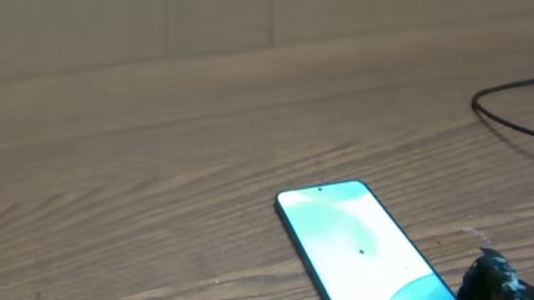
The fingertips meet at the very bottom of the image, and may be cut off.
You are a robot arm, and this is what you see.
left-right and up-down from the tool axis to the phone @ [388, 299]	Right by 11cm; down by 15cm.
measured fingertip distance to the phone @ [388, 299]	23cm.
